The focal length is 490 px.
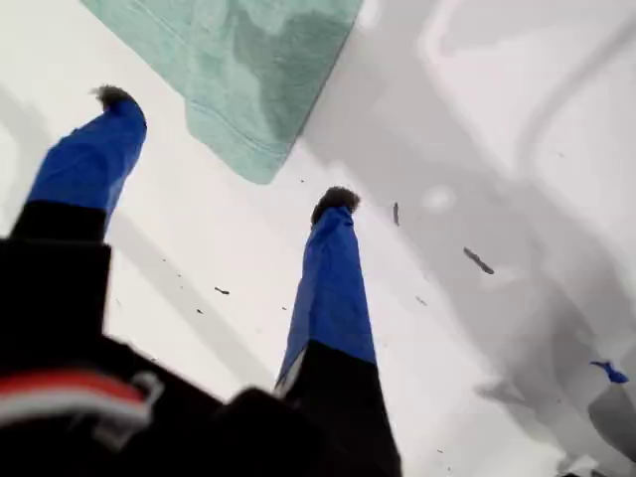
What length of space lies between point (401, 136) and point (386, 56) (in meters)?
0.030

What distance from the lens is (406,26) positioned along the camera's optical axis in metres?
0.171

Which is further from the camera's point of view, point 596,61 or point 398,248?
point 398,248

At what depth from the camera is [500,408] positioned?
0.758 ft

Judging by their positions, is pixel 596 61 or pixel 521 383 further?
pixel 521 383

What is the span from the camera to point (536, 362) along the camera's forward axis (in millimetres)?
212

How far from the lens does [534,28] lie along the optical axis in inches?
5.97

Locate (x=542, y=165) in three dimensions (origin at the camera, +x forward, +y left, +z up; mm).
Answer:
(171, -79, 26)

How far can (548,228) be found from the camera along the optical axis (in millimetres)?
181

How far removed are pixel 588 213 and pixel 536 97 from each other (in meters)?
0.045

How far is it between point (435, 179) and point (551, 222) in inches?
1.74

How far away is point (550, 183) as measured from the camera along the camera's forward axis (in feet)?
0.568

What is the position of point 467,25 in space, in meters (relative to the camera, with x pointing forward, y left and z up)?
(0.161, -0.050, 0.070)

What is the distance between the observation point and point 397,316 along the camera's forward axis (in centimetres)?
23.2

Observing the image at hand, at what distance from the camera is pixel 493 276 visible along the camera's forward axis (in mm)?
201

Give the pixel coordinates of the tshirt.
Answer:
(248, 60)

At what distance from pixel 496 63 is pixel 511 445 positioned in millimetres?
179
